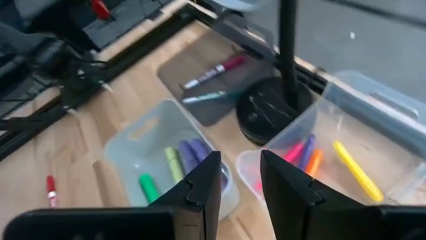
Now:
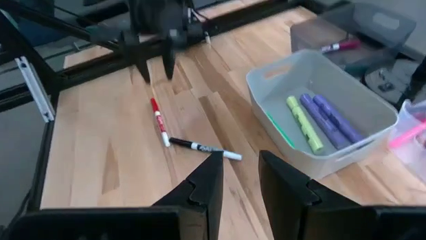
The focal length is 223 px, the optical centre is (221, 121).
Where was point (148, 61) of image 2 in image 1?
[51, 126]
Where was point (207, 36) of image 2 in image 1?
[103, 84]
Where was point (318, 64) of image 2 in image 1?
[180, 111]
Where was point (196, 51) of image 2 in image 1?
[95, 101]
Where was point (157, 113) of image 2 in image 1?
[50, 194]
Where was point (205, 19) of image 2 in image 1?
[102, 63]
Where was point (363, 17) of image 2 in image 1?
[239, 29]
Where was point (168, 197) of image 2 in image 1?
on the gripper
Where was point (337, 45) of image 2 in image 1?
[220, 67]
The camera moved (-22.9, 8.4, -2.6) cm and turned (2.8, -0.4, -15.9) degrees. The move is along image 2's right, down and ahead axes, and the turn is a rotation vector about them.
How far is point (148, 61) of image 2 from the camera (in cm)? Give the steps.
Match in image 1: (51, 126)
Lens distortion: small
Without the rotation = (51, 126) rotated by (-2.8, 0.4, 15.9) degrees = (57, 90)
Disparity in x = 57 - 148 = -91 px
Pixels from centre = 57 - 221 = -164 px
Depth = (focal length × move right - pixels from centre × move ahead) / disparity = (223 × (-22.9) - (-164) × (-2.6)) / (-91) = (-5106.7 - 426.4) / (-91) = -5533.1 / (-91) = 60.8 cm
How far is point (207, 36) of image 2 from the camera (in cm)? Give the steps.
Match in image 1: (103, 84)
Lens distortion: small
Without the rotation = (103, 84) rotated by (-2.8, 0.4, 15.9) degrees = (119, 65)
Disparity in x = 119 - 207 = -88 px
Pixels from centre = 119 - 221 = -102 px
Depth = (focal length × move right - pixels from centre × move ahead) / disparity = (223 × (-22.9) - (-102) × (-2.6)) / (-88) = (-5106.7 - 265.2) / (-88) = -5371.9 / (-88) = 61.0 cm
